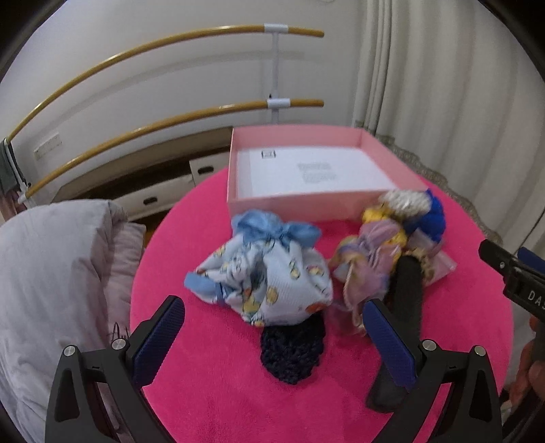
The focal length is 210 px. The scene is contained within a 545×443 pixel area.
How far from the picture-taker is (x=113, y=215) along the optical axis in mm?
468

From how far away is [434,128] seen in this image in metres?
0.812

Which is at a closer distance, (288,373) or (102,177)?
(288,373)

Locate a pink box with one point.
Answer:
(307, 201)

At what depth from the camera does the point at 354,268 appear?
0.196 m

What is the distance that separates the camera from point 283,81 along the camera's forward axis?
1.205 m

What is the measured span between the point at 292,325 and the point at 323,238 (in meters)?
0.143

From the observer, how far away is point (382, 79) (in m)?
0.969

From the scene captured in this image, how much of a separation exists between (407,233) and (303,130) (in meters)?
0.322

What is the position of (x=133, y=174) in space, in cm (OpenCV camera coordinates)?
(-81.0, -36.8, 101.6)

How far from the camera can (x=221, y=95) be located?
115.3 centimetres

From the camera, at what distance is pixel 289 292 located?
17.7cm

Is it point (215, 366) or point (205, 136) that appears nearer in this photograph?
point (215, 366)

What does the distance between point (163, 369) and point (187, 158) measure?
115.1 cm

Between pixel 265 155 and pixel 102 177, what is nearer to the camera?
pixel 265 155

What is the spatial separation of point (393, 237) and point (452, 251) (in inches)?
7.09

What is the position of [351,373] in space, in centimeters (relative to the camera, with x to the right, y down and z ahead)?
(8.2, 14.0, 17.9)

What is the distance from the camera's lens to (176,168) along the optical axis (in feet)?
3.657
